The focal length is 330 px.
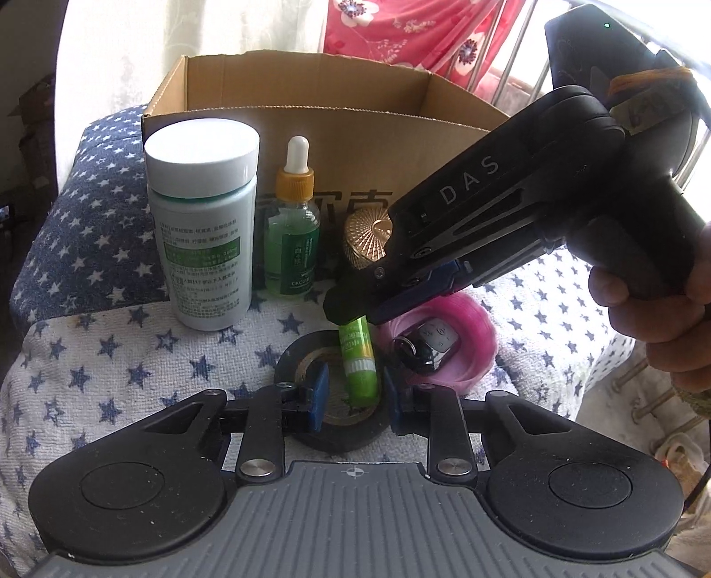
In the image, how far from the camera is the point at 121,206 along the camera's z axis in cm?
22.1

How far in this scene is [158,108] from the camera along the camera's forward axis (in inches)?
5.49

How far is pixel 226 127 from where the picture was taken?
124 mm

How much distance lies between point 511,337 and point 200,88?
351mm

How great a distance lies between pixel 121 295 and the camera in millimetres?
172

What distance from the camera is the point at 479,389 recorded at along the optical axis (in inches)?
7.17

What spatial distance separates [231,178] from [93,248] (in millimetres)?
164

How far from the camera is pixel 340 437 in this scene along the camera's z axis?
0.145m

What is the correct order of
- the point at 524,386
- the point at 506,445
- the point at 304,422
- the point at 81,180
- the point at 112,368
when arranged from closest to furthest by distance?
the point at 506,445, the point at 304,422, the point at 112,368, the point at 524,386, the point at 81,180

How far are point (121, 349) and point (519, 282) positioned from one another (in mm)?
289

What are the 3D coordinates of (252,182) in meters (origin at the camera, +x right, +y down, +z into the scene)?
(-0.044, -0.047, 0.131)

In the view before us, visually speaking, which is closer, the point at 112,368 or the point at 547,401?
the point at 112,368

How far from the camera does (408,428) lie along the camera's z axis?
0.096 m

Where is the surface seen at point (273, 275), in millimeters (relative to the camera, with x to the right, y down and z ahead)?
(-48, -10, 191)

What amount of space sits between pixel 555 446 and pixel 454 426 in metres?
0.027

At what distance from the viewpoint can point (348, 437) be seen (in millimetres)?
146

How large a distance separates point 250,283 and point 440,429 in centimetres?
13.9

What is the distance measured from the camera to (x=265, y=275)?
0.198m

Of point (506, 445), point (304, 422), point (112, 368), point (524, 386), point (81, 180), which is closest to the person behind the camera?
point (506, 445)

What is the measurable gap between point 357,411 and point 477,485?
4.04 inches

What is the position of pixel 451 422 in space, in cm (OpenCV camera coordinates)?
(2.4, 3.3, 7.9)

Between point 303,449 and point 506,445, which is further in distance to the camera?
point 303,449

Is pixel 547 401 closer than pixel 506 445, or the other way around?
pixel 506 445
